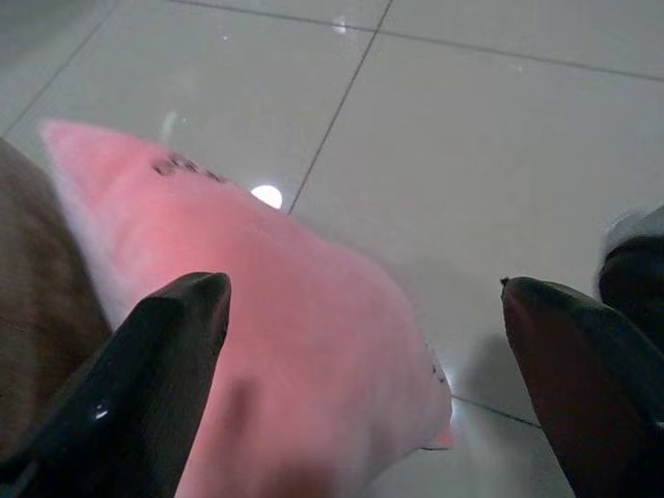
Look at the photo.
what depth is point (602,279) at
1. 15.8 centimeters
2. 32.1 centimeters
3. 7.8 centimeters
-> 2
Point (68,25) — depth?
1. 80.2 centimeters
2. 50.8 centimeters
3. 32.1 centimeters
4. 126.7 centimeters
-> 1
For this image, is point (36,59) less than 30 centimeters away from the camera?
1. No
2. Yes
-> 1
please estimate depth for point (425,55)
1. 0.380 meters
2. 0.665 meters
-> 2
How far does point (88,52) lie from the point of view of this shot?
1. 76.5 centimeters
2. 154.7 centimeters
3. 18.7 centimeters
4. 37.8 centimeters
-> 1
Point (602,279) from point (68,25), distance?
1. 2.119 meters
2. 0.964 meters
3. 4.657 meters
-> 2
